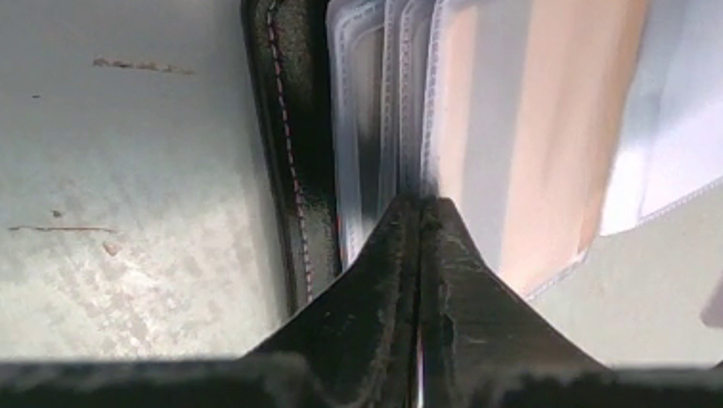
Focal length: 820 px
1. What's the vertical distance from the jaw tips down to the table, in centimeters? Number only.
1.5
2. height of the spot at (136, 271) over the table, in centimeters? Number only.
0.0
